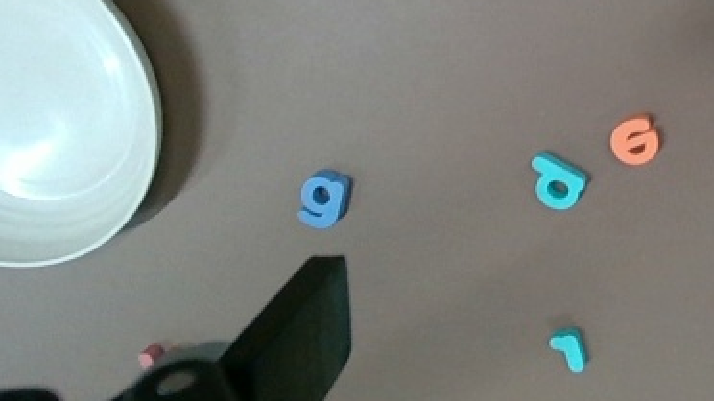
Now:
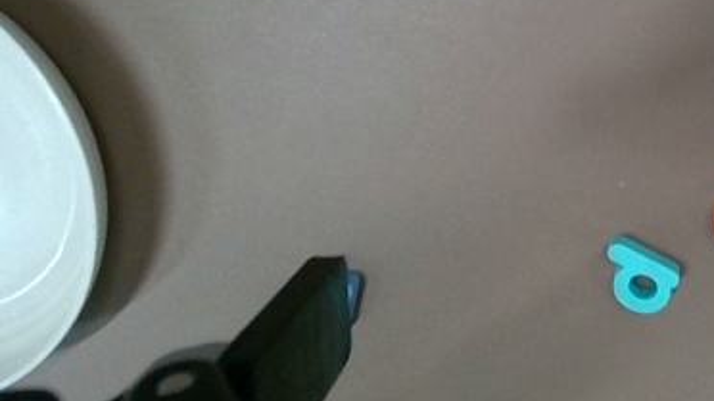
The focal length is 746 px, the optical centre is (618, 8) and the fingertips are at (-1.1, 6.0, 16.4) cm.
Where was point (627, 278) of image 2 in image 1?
[546, 183]
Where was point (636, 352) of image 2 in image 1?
[553, 239]
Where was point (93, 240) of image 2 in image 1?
[151, 149]
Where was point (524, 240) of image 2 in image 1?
[471, 154]
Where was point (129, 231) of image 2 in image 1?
[178, 142]
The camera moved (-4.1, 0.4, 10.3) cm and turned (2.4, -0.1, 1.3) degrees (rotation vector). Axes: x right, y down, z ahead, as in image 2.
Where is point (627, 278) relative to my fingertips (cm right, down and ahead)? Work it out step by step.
In image 1: (546, 183)
Lens distortion: small
Corrected for the turn = (546, 183) rotated by (-2.4, 0.1, -1.3) degrees = (551, 218)
Shift in x = 551 - 627 = -76 px
Pixels from centre = 551 - 618 = -67 px
Depth = (focal length * move right - pixels from centre * move ahead) / shift = (746 * (-4.1) - (-67) * 10.3) / (-76) = (-3058.6 - (-690.1)) / (-76) = -2368.5 / (-76) = 31.2 cm
Right of the camera = (x - centre x) * depth / focal length = (627 - 618) * 31.2 / 746 = 0.4 cm
Down from the camera = (y - centre y) * depth / focal length = (278 - 8) * 31.2 / 746 = 11.3 cm
From the fingertips = (right, down, depth) - fingertips = (0.4, 11.3, 31.2) - (-1.1, 6.0, 16.4) = (1.5, 5.3, 14.8) cm
Would the fingertips close on that exact spot? no
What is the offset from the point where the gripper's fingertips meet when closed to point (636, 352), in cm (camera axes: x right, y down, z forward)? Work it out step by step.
In image 1: (553, 239)
Lens distortion: small
Corrected for the turn = (553, 239) rotated by (-2.4, 0.1, -1.3) degrees = (559, 275)
Shift in x = 559 - 636 = -77 px
Pixels from centre = 559 - 618 = -59 px
Depth = (focal length * move right - pixels from centre * move ahead) / shift = (746 * (-4.1) - (-59) * 10.3) / (-77) = (-3058.6 - (-607.7)) / (-77) = -2450.9 / (-77) = 31.8 cm
Right of the camera = (x - centre x) * depth / focal length = (636 - 618) * 31.8 / 746 = 0.8 cm
Down from the camera = (y - centre y) * depth / focal length = (352 - 8) * 31.8 / 746 = 14.7 cm
From the fingertips = (right, down, depth) - fingertips = (0.8, 14.7, 31.8) - (-1.1, 6.0, 16.4) = (1.9, 8.7, 15.4) cm
Would the fingertips close on that exact spot? no
